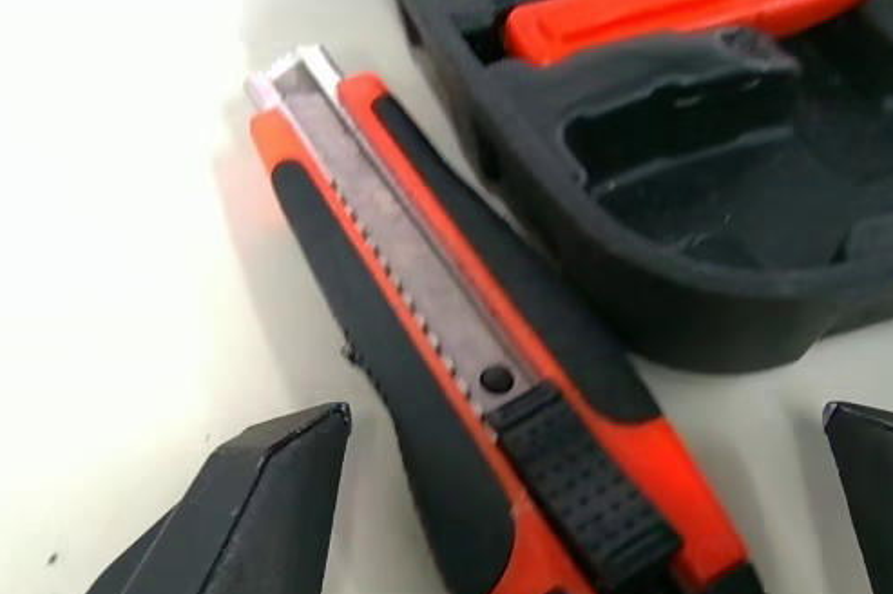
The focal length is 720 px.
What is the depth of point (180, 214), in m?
0.138
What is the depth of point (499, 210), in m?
0.128
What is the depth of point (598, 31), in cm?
12.7
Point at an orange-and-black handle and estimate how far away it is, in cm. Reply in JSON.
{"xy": [591, 553], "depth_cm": 8.8}
